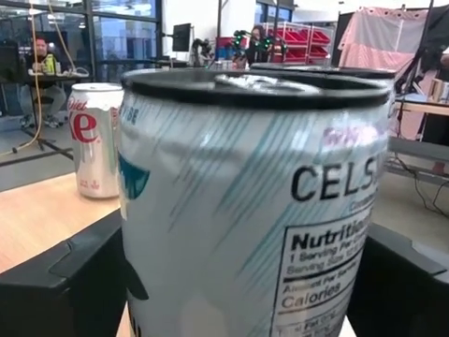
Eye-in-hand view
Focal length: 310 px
The sideways correction needed to align the end effector with the red-lettered can located at 96,97 is 11.9 cm left.
Projected onto the approach axis, the distance from the fingertips to the red-lettered can located at 96,97 comes to 21.0 cm.
The distance from the fingertips to the silver can located at 252,150 is 6.2 cm.
To point right at the red-lettered can located at 96,97, the image-frame shift for the gripper is up.
